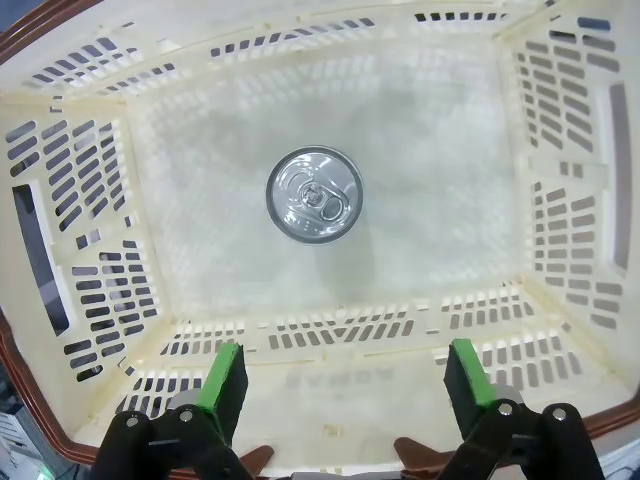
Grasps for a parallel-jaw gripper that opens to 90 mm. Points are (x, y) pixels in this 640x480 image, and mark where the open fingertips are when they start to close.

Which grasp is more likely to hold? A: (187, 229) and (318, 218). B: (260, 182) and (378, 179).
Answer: B

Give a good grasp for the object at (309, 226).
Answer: [[265, 159], [371, 221]]

